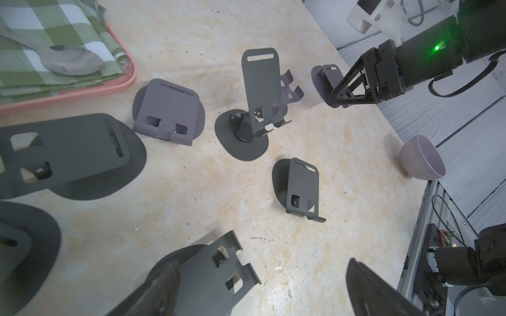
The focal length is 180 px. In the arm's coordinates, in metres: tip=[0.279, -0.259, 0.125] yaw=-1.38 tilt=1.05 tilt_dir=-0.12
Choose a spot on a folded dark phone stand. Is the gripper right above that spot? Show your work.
Folded dark phone stand: at (208, 276)
Going straight down, the gripper lands at: (213, 269)
Offset right in the image ≈ -0.004 m
Offset up in the image ≈ -0.005 m
Image right, in the arm's axes = (cos(yaw), sin(yaw)) = (cos(-1.38), sin(-1.38)) = (0.190, -0.982)
Image up, in the arm's axes = (-sin(yaw), cos(yaw)) = (0.982, 0.190)
Move = offset right * image right + offset up * image up = -0.004 * (0.190, -0.982) + (-0.005) * (0.982, 0.190) = (-0.006, 0.003) m
Goal = tip + move = (0.279, -0.259) + (-0.006, 0.003) = (0.273, -0.256) m
Length of the move = sqrt((-0.006)^2 + 0.003^2) = 0.007 m
Lined up (within 0.02 m)? 0.007 < 0.02, so yes
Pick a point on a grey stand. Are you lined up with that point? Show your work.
Grey stand: at (261, 82)
Going straight down, the gripper lands at: (213, 269)
Offset right in the image ≈ 0.013 m
Offset up in the image ≈ 0.170 m
Image right, in the arm's axes = (cos(yaw), sin(yaw)) = (cos(-1.38), sin(-1.38)) = (0.190, -0.982)
Image up, in the arm's axes = (-sin(yaw), cos(yaw)) = (0.982, 0.190)
Move = offset right * image right + offset up * image up = 0.013 * (0.190, -0.982) + 0.170 * (0.982, 0.190) = (0.169, 0.020) m
Goal = tip + move = (0.279, -0.259) + (0.169, 0.020) = (0.448, -0.239) m
Length of the move = sqrt(0.169^2 + 0.020^2) = 0.170 m
Lined up (within 0.02 m)? 0.170 >= 0.02, so no
